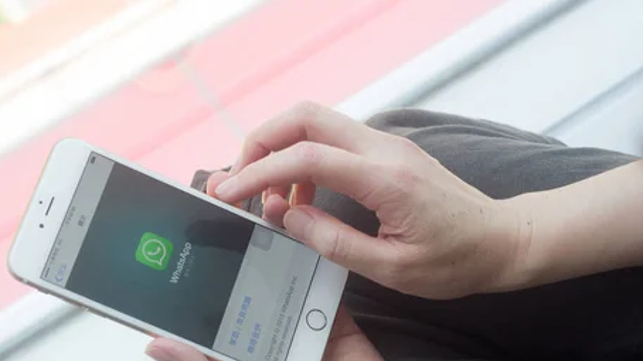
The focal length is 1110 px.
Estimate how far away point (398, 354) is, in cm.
50.8
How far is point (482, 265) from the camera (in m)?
0.489
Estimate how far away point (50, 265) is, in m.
0.492
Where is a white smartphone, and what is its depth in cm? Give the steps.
Pixel: (176, 264)
Opposite edges: (31, 201), (329, 329)
Apparent size = sqrt((329 - 31)^2 + (329 - 201)^2) = 324 px
True size ≈ 14.8 cm
Depth = focal length * true size / apparent size = 1110 * 14.8 / 324 = 50.7 cm
